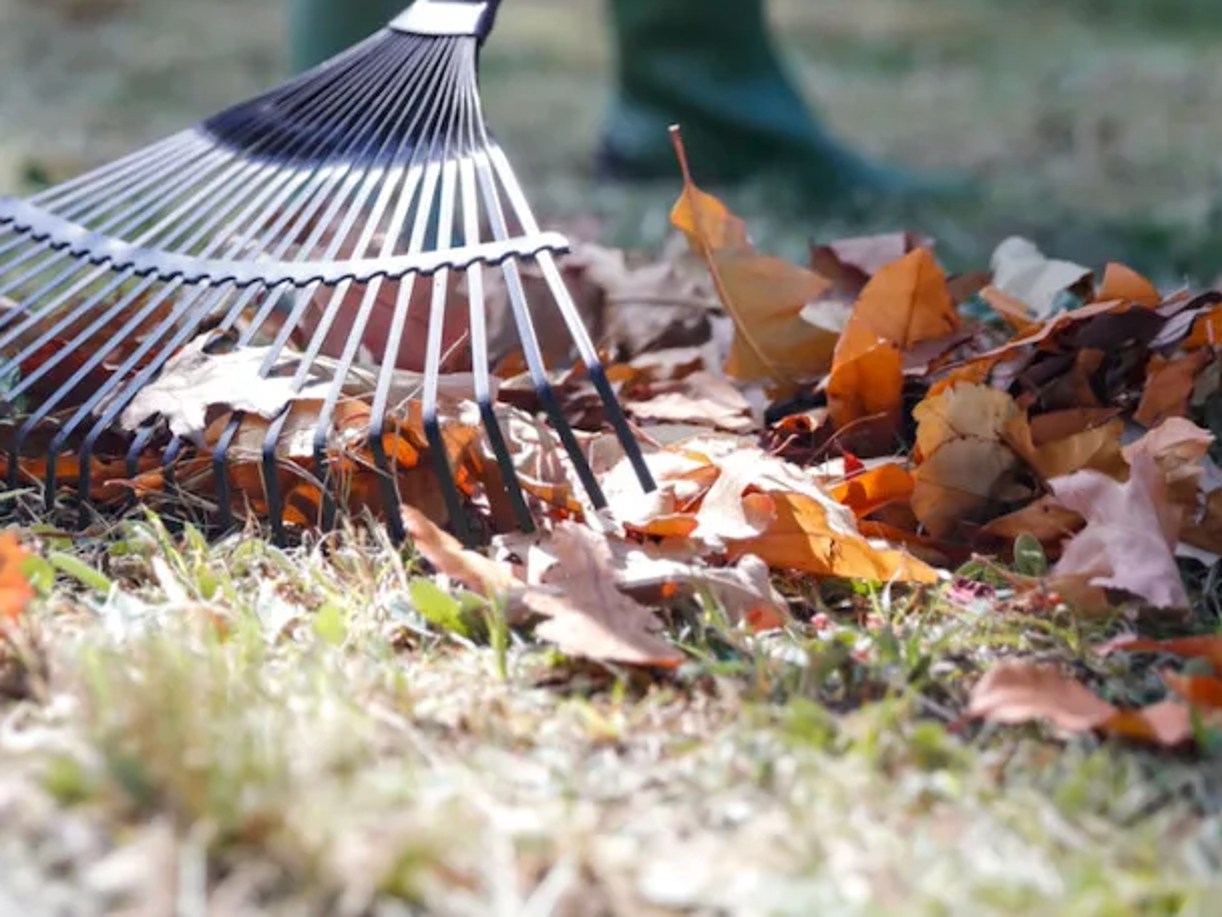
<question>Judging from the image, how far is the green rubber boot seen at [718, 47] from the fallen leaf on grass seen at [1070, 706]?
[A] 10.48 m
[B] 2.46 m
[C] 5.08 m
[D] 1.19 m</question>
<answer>[D]</answer>
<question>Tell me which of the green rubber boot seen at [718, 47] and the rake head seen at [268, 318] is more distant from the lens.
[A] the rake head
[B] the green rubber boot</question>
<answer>[B]</answer>
